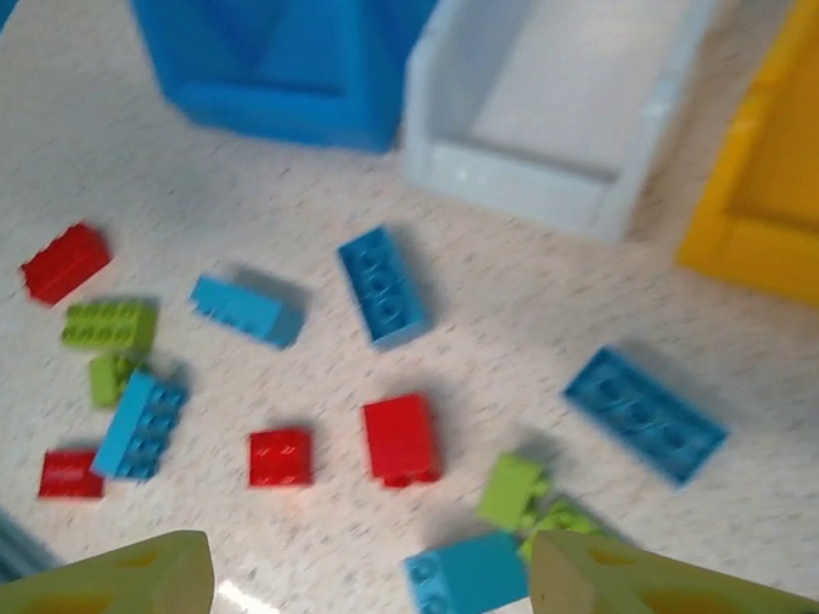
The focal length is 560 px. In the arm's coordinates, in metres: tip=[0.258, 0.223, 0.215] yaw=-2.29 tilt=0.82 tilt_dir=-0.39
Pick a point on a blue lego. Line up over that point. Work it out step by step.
Blue lego: at (468, 578)
Where the gripper would land: (500, 536)
Offset right in the picture ≈ -0.014 m
Offset up in the picture ≈ -0.018 m
Picture right, in the arm's axes = (cos(yaw), sin(yaw)) = (cos(-2.29), sin(-2.29)) = (-0.659, -0.752)
Picture up, in the arm's axes = (-sin(yaw), cos(yaw)) = (0.752, -0.659)
Move = offset right × picture right + offset up × picture up = -0.014 × (-0.659, -0.752) + (-0.018) × (0.752, -0.659) = (-0.004, 0.022) m
Goal = tip + move = (0.258, 0.223) + (-0.004, 0.022) = (0.254, 0.245) m
Distance to move = √((-0.004)² + 0.022²) = 0.022 m
Lined up already (within 0.02 m)? 0.022 ≥ 0.02, so no
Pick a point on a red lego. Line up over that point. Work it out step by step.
Red lego: at (400, 438)
Where the gripper would land: (500, 536)
Offset right in the picture ≈ -0.042 m
Offset up in the picture ≈ 0.046 m
Picture right, in the arm's axes = (cos(yaw), sin(yaw)) = (cos(-2.29), sin(-2.29)) = (-0.659, -0.752)
Picture up, in the arm's axes = (-sin(yaw), cos(yaw)) = (0.752, -0.659)
Move = offset right × picture right + offset up × picture up = -0.042 × (-0.659, -0.752) + 0.046 × (0.752, -0.659) = (0.062, 0.001) m
Goal = tip + move = (0.258, 0.223) + (0.062, 0.001) = (0.320, 0.224) m
Distance to move = √(0.062² + 0.001²) = 0.062 m
Lined up already (within 0.02 m)? 0.062 ≥ 0.02, so no
